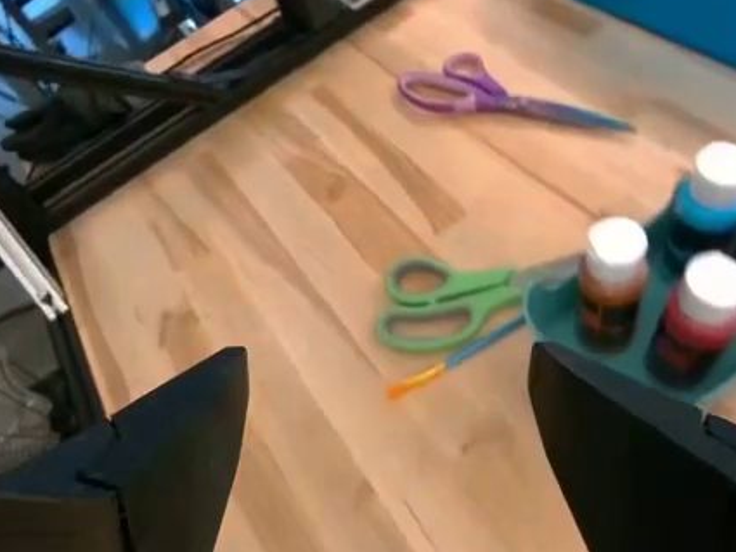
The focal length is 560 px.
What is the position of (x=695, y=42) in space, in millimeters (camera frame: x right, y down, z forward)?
(263, -188, 459)

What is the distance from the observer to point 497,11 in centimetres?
56.4

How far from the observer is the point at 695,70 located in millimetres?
455

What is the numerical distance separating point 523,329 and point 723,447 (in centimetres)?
31.3

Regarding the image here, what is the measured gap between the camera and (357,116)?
53.3cm

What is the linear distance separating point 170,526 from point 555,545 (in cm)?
28.9

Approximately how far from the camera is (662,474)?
0.072m

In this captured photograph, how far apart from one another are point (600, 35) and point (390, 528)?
447 mm

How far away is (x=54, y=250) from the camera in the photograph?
1.796 ft

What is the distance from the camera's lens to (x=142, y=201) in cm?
55.1

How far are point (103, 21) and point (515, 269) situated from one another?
260.7cm

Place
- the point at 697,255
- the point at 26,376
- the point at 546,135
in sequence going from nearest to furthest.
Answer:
1. the point at 697,255
2. the point at 546,135
3. the point at 26,376

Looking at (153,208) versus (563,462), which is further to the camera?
(153,208)

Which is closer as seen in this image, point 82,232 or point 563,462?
point 563,462

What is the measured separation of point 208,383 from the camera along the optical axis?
0.084 metres

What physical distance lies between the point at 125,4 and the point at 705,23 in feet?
8.290

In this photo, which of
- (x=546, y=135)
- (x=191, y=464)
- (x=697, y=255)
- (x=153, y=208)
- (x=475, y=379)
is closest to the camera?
(x=191, y=464)

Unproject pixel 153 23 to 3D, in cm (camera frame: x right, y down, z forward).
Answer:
(-88.0, -103.5, 226.6)

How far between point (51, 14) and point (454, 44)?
2583mm

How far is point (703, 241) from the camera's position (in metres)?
0.312

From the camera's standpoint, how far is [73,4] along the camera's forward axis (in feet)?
8.097

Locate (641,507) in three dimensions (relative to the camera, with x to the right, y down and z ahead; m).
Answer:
(0.036, 0.031, 0.076)

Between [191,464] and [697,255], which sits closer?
[191,464]
